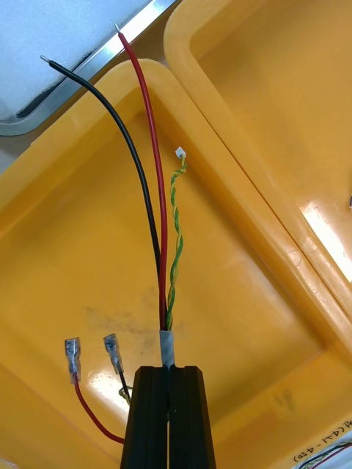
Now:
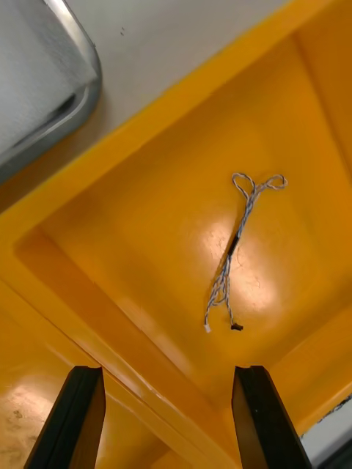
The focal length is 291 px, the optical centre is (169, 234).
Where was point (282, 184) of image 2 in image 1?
out of view
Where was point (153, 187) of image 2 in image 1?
[302, 33]
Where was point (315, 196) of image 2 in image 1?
out of view
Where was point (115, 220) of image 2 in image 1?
[260, 72]
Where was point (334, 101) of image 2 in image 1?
out of view
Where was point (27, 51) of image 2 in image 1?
out of view
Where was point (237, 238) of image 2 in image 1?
out of view
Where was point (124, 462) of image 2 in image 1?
[251, 369]
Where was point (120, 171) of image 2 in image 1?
[268, 14]
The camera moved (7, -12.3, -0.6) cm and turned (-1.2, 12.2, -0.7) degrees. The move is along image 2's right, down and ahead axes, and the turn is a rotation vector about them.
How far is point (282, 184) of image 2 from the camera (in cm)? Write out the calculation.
Match in image 1: out of view, so can't triangulate
Depth ≈ 27.7 cm
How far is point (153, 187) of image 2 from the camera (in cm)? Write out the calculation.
Match in image 1: (302, 33)
Lens distortion: too large to triangulate
Depth ≈ 24.5 cm
